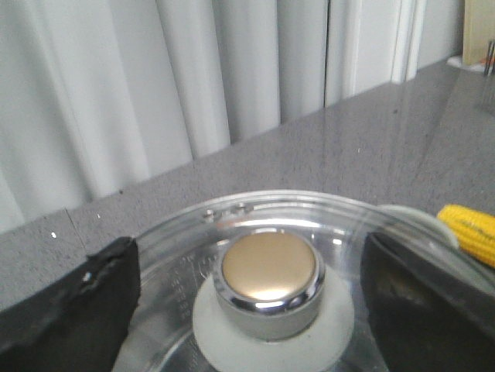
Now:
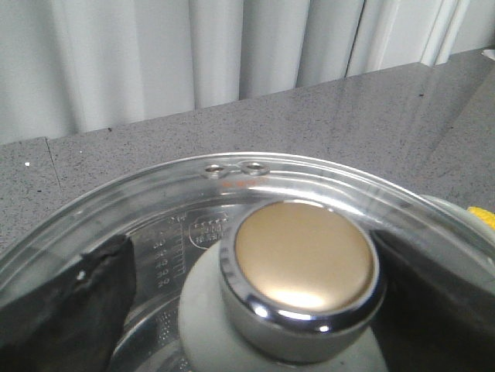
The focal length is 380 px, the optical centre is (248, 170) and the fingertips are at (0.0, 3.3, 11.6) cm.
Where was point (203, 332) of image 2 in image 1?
[212, 334]
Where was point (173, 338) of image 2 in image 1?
[202, 364]
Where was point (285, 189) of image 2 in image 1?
[266, 220]
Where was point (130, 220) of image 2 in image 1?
[150, 267]
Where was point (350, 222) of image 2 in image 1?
[298, 237]
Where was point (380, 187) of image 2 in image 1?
[337, 204]
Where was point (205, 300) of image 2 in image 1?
[210, 311]
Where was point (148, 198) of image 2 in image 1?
[162, 246]
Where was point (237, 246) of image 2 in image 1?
[224, 269]
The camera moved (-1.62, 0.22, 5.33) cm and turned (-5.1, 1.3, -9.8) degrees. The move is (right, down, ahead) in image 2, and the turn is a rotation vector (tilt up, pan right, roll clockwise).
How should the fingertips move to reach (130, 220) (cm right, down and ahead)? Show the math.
In image 1: (150, 267)
Lens distortion: small
With the camera's turn undone = (150, 267) rotated by (5.1, -1.3, 9.8) degrees = (130, 214)
Disparity in y = 214 - 220 = -6 px, too small to triangulate
Estimated depth ≈ 20.5 cm
Right of the camera = (x - centre x) × depth / focal length = (130 - 248) × 20.5 / 380 = -6.4 cm
Down from the camera = (y - centre y) × depth / focal length = (220 - 170) × 20.5 / 380 = 2.7 cm
From the fingertips = (right, down, depth) - fingertips = (-6.4, 2.7, 20.5) - (0.0, 3.3, 11.6) = (-6.4, -0.6, 8.9) cm
Would closing now pinch that exact spot? no
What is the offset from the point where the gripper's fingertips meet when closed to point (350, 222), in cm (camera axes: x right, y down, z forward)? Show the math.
In image 1: (298, 237)
Lens distortion: small
With the camera's turn undone = (298, 237) rotated by (5.1, -1.3, 9.8) degrees = (280, 209)
Disparity in x = 280 - 350 = -70 px
Pixels from centre = 280 - 248 = 32 px
Depth = (focal length × move right - pixels from centre × move ahead) / disparity = (380 × (-1.62) - 32 × 5.33) / (-70) = (-615.6 - 170.56) / (-70) = -786.16 / (-70) = 11.2 cm
Right of the camera = (x - centre x) × depth / focal length = (350 - 248) × 11.2 / 380 = 3.0 cm
Down from the camera = (y - centre y) × depth / focal length = (222 - 170) × 11.2 / 380 = 1.5 cm
From the fingertips = (right, down, depth) - fingertips = (3.0, 1.5, 11.2) - (0.0, 3.3, 11.6) = (3.0, -1.8, -0.4) cm
Would closing now pinch that exact spot? no
